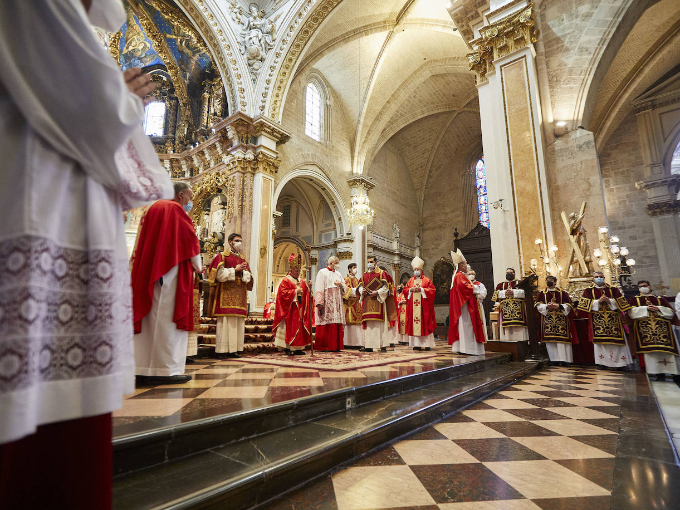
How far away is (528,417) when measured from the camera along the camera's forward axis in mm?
2881

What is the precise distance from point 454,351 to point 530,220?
3.26 meters

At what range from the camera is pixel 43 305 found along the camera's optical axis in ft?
2.46

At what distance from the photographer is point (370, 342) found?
7359 millimetres

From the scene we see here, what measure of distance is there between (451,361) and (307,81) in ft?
41.5

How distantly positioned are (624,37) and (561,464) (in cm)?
1108

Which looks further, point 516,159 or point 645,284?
point 516,159

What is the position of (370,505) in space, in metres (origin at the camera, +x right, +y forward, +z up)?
(0.13, 1.48, -1.07)

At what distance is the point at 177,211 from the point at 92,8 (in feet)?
7.29

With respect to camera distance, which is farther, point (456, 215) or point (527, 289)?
point (456, 215)

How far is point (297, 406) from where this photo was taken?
2250 mm

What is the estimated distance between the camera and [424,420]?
8.84 ft

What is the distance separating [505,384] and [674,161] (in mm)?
23815

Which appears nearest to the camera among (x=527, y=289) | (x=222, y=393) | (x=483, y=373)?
(x=222, y=393)

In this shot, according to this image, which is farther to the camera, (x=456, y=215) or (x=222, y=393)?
(x=456, y=215)

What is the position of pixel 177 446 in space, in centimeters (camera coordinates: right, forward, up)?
(-78, 167, -92)

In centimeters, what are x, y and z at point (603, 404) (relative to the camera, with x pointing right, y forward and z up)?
(258, 337, -146)

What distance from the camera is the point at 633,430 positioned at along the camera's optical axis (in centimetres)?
246

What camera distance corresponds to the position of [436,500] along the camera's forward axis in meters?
1.51

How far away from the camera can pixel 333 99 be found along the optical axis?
15274 mm

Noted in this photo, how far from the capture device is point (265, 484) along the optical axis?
1.51 m

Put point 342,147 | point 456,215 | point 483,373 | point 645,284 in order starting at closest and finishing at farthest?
point 483,373 → point 645,284 → point 342,147 → point 456,215

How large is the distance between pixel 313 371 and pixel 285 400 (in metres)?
1.53
